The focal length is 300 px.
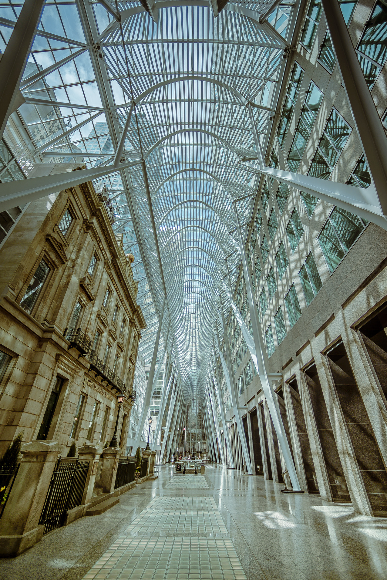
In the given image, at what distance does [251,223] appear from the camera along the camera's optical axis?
2455 cm

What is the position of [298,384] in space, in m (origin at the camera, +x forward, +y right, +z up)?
(13.90, 4.95, -4.43)

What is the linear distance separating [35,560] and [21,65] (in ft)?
25.4

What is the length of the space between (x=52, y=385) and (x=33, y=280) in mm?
4885

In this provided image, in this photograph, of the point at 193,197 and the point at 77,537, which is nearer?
the point at 77,537

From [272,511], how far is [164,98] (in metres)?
22.5

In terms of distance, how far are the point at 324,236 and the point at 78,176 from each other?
8.98 m

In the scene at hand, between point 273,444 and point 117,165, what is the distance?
1823cm

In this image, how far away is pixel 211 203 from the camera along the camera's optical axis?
31.2 meters

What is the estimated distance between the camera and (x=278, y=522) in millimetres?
7003

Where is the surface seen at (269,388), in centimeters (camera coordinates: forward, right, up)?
(1459, 376, -484)

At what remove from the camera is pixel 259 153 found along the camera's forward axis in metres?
12.5

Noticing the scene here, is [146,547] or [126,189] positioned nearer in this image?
[146,547]

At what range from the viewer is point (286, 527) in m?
6.50

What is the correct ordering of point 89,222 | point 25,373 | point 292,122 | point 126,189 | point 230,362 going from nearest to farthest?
point 25,373, point 292,122, point 89,222, point 126,189, point 230,362

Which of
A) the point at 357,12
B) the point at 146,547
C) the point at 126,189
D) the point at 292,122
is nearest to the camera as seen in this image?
the point at 146,547

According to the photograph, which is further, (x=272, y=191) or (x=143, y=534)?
(x=272, y=191)

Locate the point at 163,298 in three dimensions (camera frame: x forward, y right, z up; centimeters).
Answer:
(4348, -449, -125)

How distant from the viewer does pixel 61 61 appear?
1415 cm

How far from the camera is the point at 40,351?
41.3 ft

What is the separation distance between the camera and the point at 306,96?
1272 centimetres

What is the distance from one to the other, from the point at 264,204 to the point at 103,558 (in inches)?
794

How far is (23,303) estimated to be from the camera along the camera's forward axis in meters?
12.2
